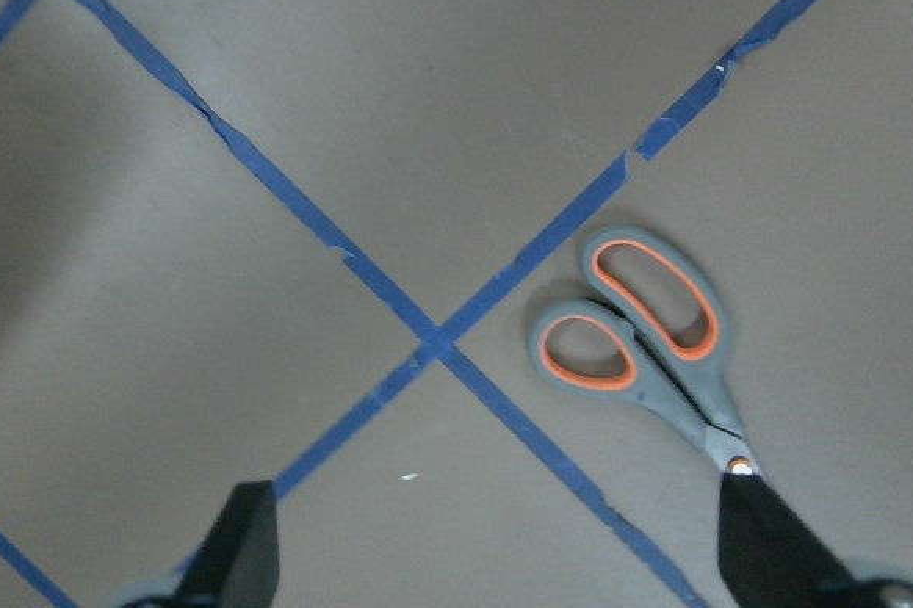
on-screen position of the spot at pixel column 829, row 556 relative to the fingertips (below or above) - below
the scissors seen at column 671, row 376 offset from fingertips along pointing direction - 157 mm
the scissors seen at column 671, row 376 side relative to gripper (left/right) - right
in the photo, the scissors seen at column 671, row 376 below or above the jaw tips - above
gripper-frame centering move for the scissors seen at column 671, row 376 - right 89 mm, down 23 mm
